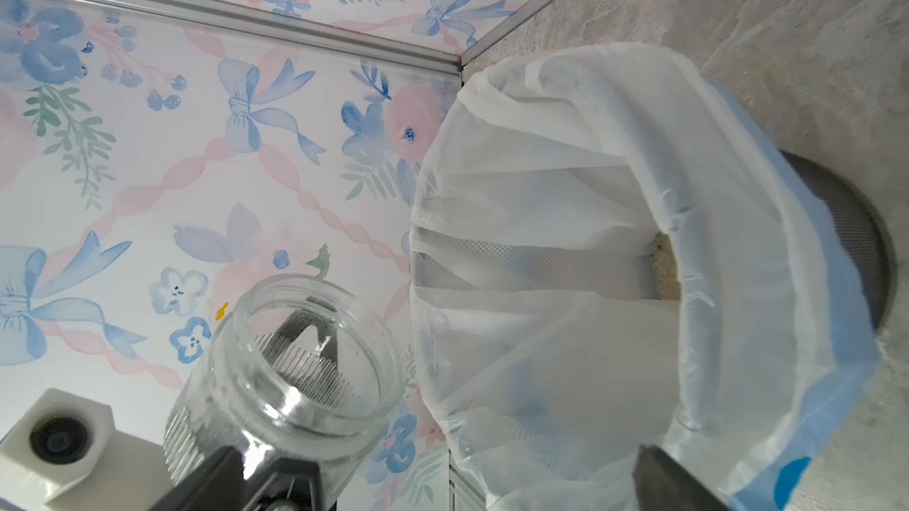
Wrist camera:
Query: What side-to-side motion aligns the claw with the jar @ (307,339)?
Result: 5.9 centimetres to the left
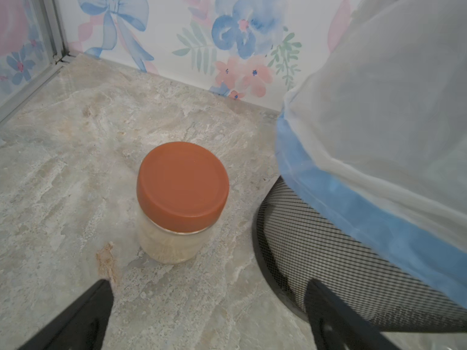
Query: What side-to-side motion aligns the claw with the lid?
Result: 2.3 centimetres to the left
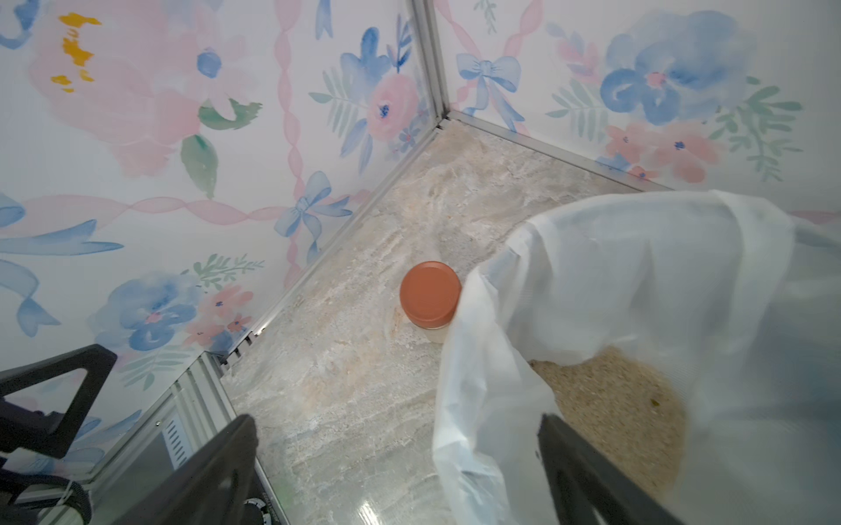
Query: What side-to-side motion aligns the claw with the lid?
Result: 3.4 centimetres to the right
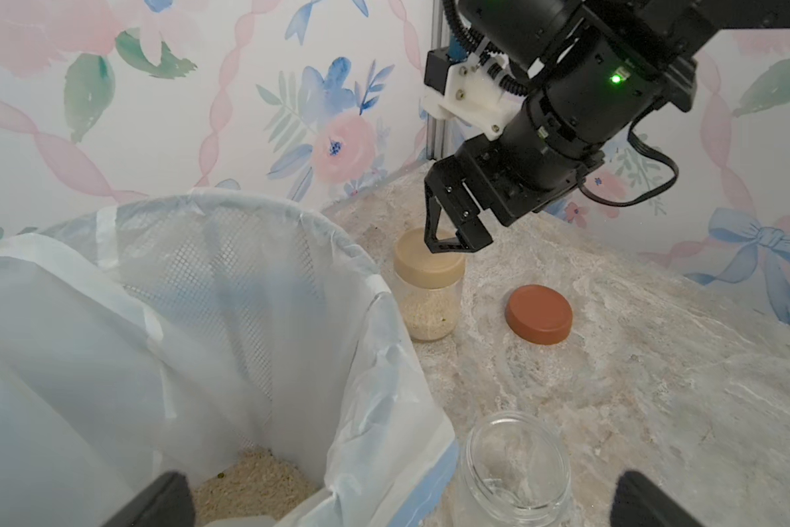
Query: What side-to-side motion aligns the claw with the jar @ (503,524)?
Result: 7.1 centimetres to the right
